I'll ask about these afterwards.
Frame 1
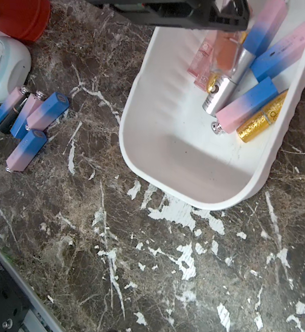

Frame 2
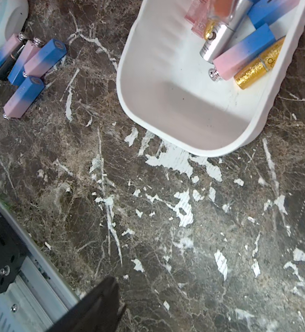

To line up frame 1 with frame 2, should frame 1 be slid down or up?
up
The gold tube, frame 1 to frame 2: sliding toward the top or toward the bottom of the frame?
toward the top
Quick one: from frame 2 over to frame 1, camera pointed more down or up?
up
